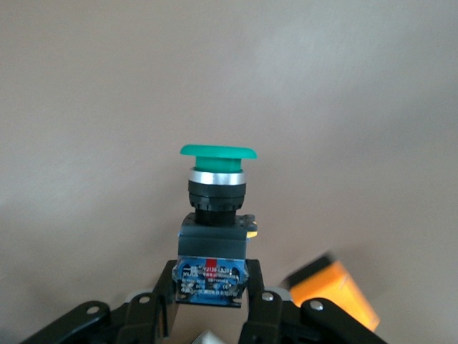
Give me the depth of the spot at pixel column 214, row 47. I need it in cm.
It's roughly 32.8 centimeters from the lens.
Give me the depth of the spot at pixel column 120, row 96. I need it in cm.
It's roughly 34.2 centimeters from the lens.
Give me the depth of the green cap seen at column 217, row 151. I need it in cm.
It's roughly 12.9 centimeters from the lens.
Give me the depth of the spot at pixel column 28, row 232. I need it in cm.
It's roughly 37.8 centimeters from the lens.
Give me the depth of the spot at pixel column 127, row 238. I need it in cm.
It's roughly 37.7 centimeters from the lens.
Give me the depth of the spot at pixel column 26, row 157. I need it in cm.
It's roughly 35.9 centimeters from the lens.
